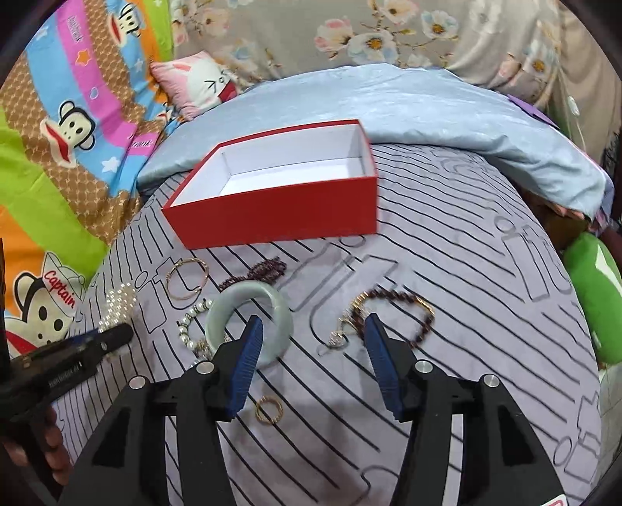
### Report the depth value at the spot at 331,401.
15 cm

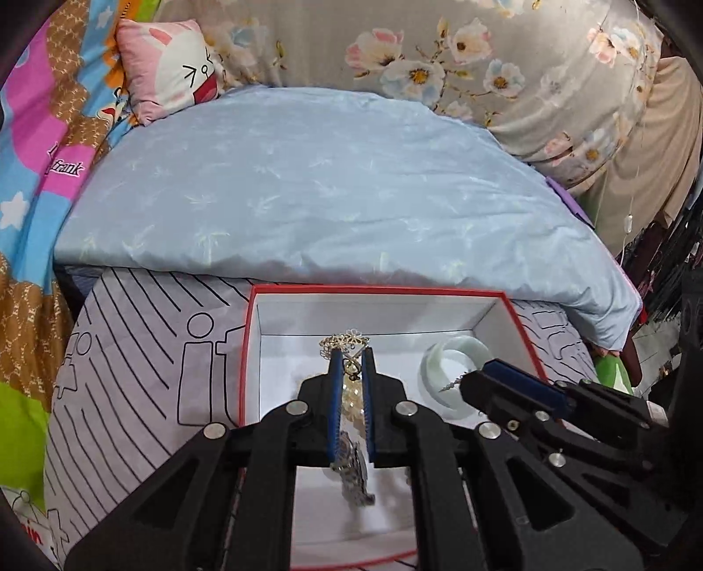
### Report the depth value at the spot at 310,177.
36 cm

